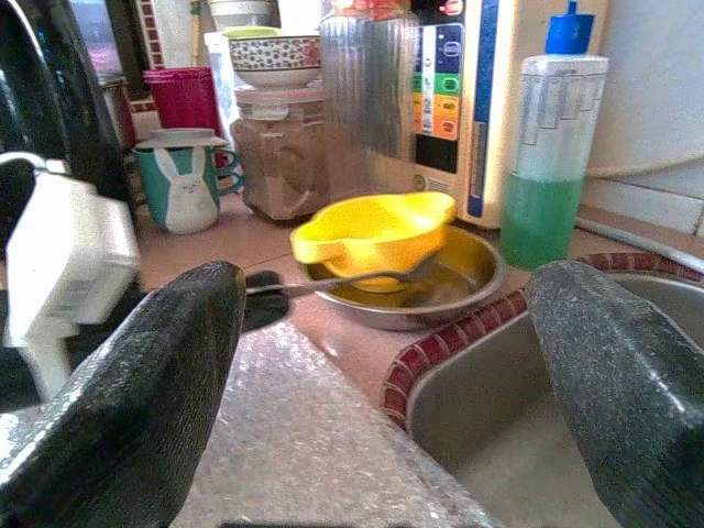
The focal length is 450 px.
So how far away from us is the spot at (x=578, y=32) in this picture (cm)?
Approx. 31.4 cm
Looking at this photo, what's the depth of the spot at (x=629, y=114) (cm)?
Approx. 44.8 cm
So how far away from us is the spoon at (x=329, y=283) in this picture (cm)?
Approx. 28.5 cm
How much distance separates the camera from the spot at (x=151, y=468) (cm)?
Approx. 6.0 cm
